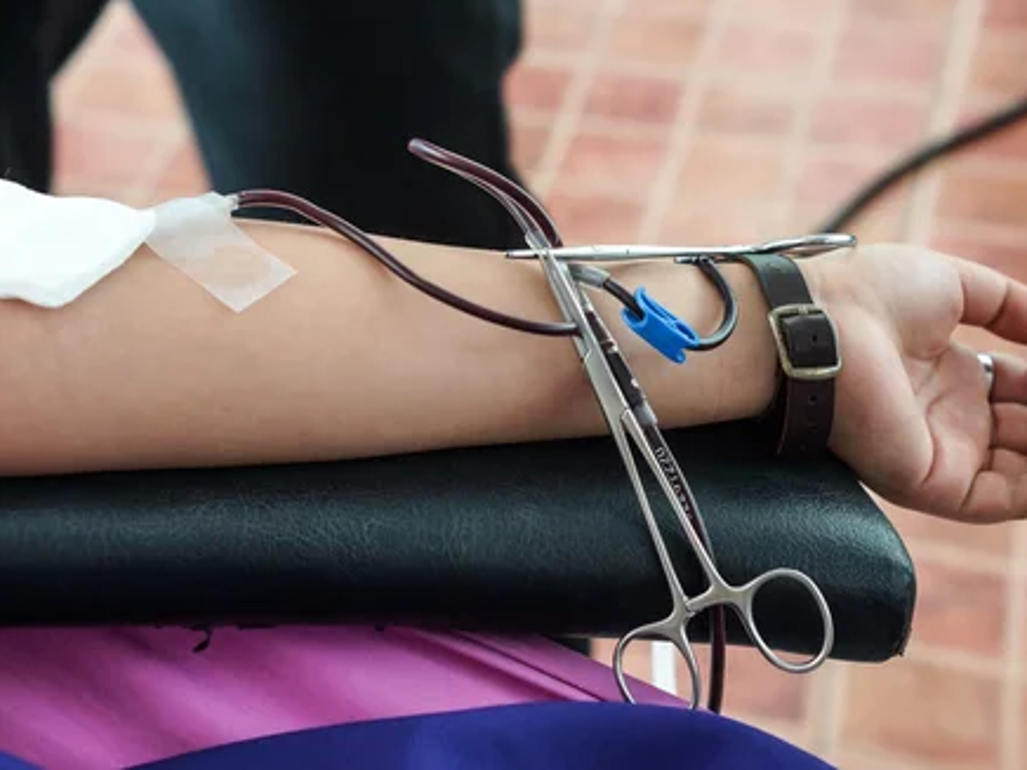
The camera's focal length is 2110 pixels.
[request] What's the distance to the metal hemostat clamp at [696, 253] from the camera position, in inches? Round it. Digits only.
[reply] 25
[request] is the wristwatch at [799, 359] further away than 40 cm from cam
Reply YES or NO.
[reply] YES.
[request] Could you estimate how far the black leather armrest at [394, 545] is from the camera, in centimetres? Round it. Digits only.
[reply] 58
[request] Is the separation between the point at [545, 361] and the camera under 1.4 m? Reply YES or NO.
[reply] YES.
